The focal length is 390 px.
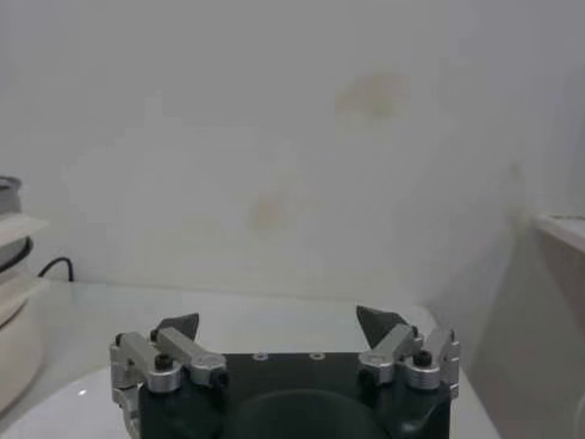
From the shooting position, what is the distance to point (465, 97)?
0.562 m

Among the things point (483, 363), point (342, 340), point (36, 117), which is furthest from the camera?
point (483, 363)

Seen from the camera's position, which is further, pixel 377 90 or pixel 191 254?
pixel 191 254

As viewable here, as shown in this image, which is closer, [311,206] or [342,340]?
[342,340]

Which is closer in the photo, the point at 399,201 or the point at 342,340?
the point at 342,340

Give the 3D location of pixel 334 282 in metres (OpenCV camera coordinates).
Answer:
(0.066, 0.101, 0.643)

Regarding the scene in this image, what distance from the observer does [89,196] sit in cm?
62.6

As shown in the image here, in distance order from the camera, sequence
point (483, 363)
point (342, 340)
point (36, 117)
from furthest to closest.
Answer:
point (483, 363) → point (36, 117) → point (342, 340)

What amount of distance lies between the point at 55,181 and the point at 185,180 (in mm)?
226

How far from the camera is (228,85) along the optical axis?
0.570 meters

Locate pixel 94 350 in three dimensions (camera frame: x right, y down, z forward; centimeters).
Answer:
(-25.6, 16.9, 48.4)

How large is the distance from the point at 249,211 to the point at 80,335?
301 mm

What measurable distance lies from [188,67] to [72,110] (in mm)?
202

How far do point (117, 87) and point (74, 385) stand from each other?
1.387ft

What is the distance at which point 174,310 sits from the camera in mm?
589

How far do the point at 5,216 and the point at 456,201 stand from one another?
1.881 ft

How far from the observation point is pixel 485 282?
632 millimetres

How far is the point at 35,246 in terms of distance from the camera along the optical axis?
0.659 meters

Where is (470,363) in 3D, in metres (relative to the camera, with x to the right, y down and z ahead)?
(0.295, 0.240, 0.672)

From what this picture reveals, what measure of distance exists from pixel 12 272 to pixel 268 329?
322 millimetres

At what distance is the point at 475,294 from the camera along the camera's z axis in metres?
0.638

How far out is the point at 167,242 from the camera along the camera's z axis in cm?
64.0

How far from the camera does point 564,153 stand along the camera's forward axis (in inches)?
22.69
